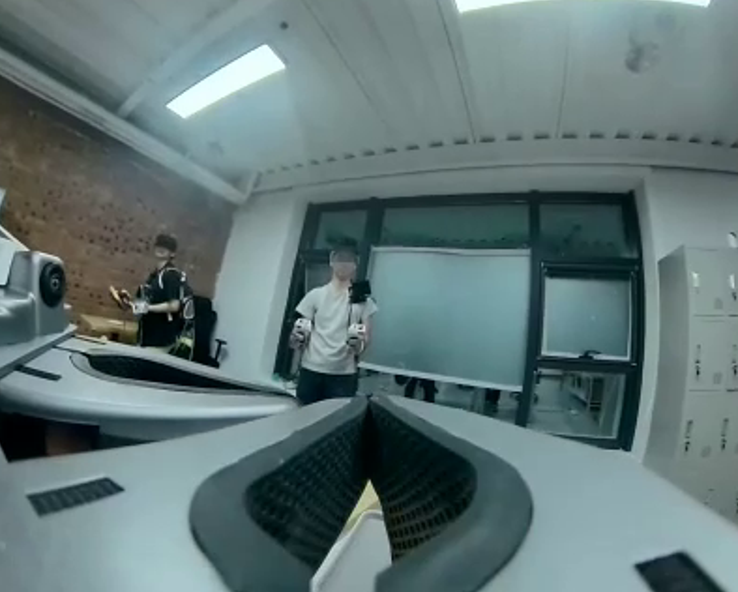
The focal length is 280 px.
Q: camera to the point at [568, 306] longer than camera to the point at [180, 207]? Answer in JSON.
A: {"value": false}
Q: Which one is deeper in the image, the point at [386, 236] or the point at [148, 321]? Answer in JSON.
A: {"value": "point at [386, 236]"}
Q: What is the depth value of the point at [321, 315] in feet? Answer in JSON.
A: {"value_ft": 5.5}
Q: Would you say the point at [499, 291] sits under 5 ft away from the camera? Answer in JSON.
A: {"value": false}
